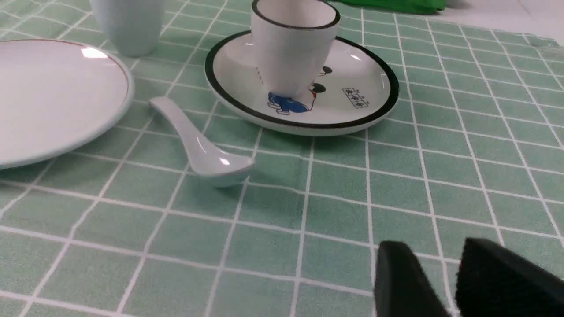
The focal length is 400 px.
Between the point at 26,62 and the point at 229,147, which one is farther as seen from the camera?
the point at 26,62

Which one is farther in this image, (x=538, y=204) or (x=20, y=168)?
(x=538, y=204)

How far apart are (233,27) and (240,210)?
0.989ft

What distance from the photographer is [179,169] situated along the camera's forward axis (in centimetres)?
30.8

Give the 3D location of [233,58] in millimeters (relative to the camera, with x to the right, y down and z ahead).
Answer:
(-59, -112, 419)

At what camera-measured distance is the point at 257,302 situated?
23.4cm

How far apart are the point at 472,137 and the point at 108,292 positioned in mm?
331

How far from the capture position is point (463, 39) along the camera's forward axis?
55.0 cm

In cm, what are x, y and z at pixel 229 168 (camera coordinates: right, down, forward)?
(-4.3, 0.2, 28.5)

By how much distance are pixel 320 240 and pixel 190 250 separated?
0.09m

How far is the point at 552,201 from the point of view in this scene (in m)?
0.33

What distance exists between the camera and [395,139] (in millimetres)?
366

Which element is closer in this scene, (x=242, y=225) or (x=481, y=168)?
(x=242, y=225)

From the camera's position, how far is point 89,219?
26.4 centimetres

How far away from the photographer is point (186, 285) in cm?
23.7

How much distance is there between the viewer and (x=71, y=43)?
1.264 feet

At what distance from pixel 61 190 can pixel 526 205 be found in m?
0.35

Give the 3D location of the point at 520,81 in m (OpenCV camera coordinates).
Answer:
(0.274, -0.101, 0.477)

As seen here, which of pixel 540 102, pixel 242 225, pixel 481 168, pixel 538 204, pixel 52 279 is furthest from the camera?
pixel 540 102

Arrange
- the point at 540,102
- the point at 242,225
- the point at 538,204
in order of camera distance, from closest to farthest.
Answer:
the point at 242,225 → the point at 538,204 → the point at 540,102

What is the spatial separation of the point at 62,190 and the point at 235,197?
0.12m

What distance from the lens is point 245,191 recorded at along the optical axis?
0.30 metres

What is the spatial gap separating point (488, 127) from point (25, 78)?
43.6 cm
